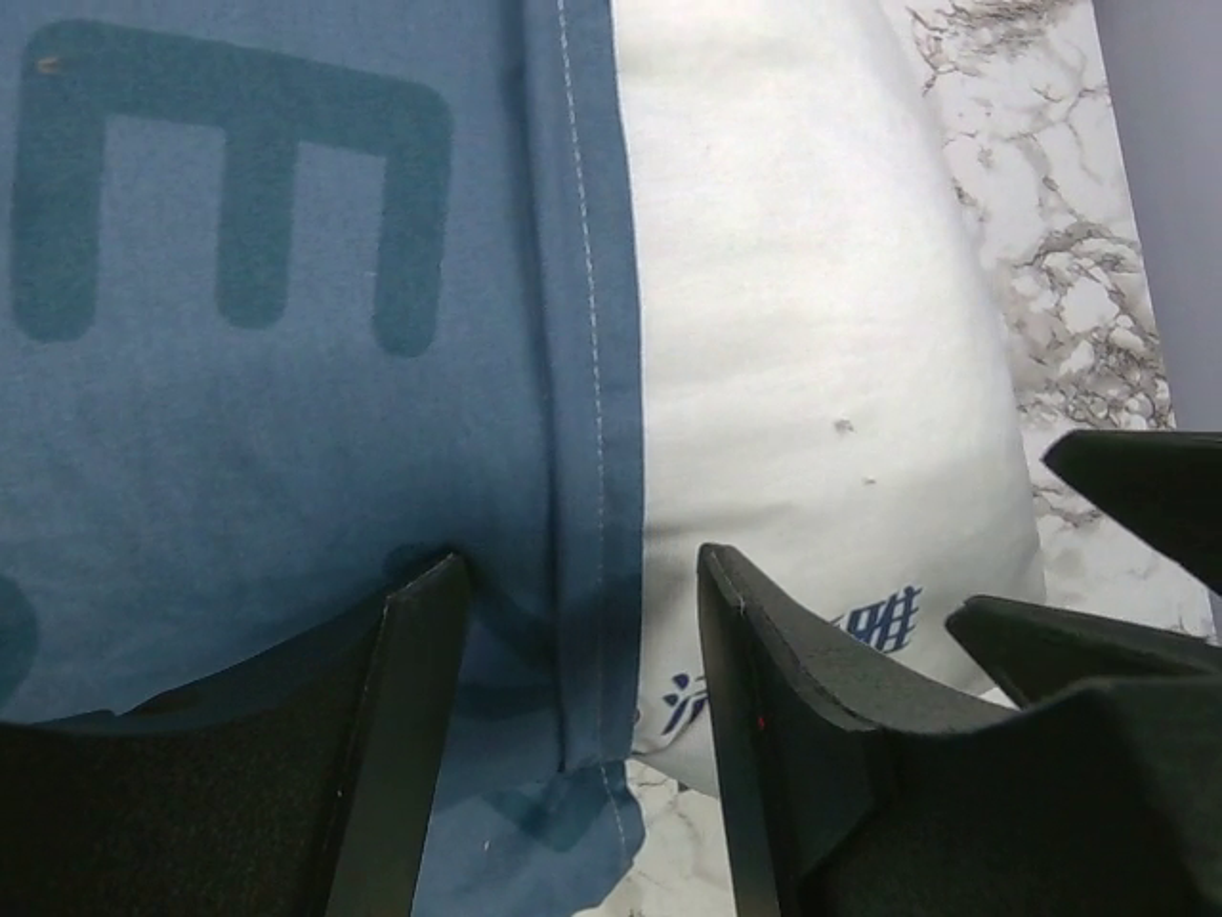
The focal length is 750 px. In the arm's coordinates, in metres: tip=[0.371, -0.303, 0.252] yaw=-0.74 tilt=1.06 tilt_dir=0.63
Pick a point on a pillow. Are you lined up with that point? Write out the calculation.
Pillow: pixel (804, 344)
Going straight down, the gripper lands at: (581, 561)
Error right in the picture ~ 0.045 m
Error up in the picture ~ 0.045 m
Picture right, in the arm's axes = (cos(yaw), sin(yaw)) = (cos(-0.74), sin(-0.74)) = (0.738, -0.674)
Picture up, in the arm's axes = (-sin(yaw), cos(yaw)) = (0.674, 0.738)
Move = error right * picture right + error up * picture up = 0.045 * (0.738, -0.674) + 0.045 * (0.674, 0.738) = (0.064, 0.003) m
New position = tip + move = (0.371, -0.303) + (0.064, 0.003) = (0.435, -0.300) m
Length of the move = sqrt(0.064**2 + 0.003**2) = 0.064 m
Lined up (within 0.02 m)? 0.064 >= 0.02, so no
